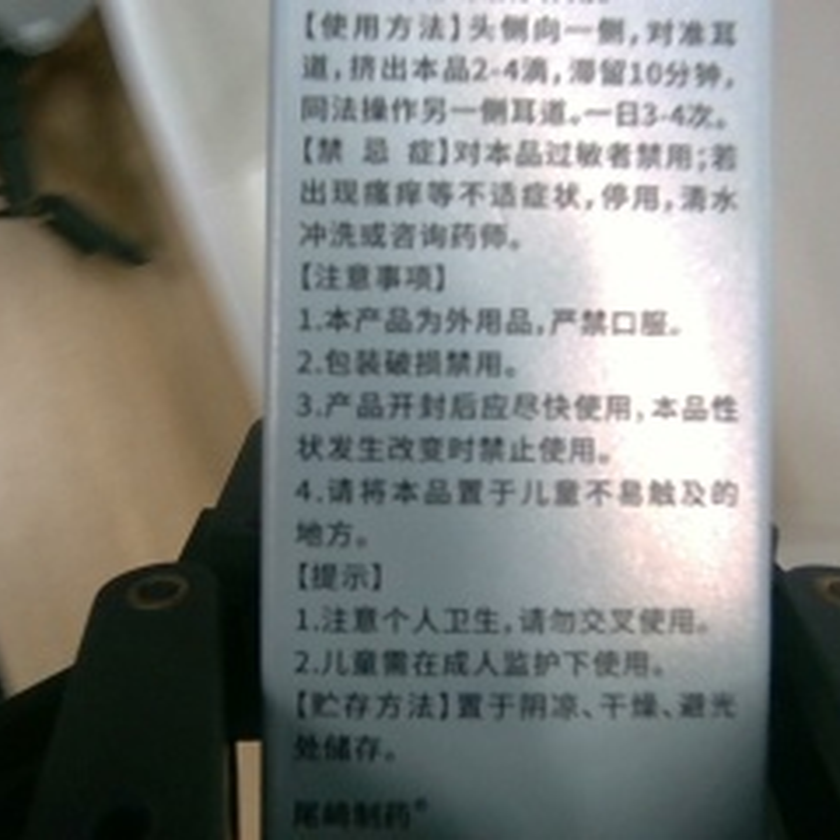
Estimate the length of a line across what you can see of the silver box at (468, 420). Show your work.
Actual size: about 4.5 cm
Endpoints: (267, 420), (768, 420)
Apparent size = 768 - 267 = 501 px
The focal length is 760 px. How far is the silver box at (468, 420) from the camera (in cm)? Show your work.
Depth = focal length * actual size / apparent size = 760 * 4.5 / 501 = 6.8 cm
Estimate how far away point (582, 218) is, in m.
0.067
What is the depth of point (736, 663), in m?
0.067
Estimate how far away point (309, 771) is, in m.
0.067
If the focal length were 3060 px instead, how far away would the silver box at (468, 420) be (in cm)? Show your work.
Depth = focal length * actual size / apparent size = 3060 * 4.5 / 501 = 27.5 cm
